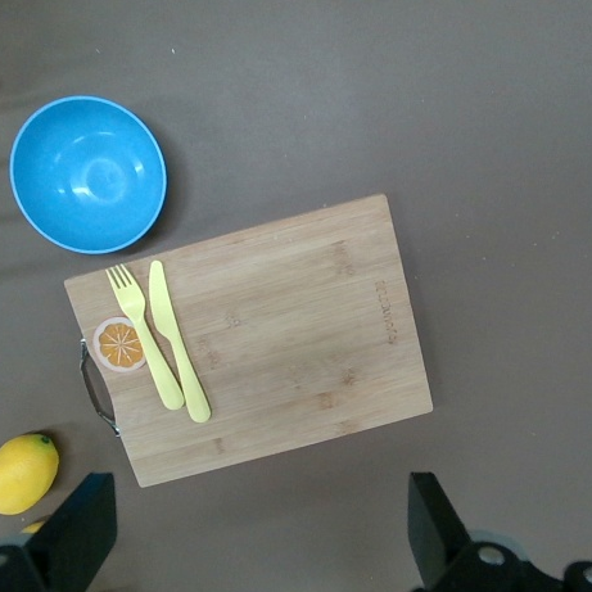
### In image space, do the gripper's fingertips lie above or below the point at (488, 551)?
In the photo, the gripper's fingertips are above the point at (488, 551).

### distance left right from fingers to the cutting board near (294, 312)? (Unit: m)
It's 0.010m right.

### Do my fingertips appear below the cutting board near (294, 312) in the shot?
Yes.

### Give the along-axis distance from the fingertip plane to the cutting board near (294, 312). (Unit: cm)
About 34.2cm along the axis.

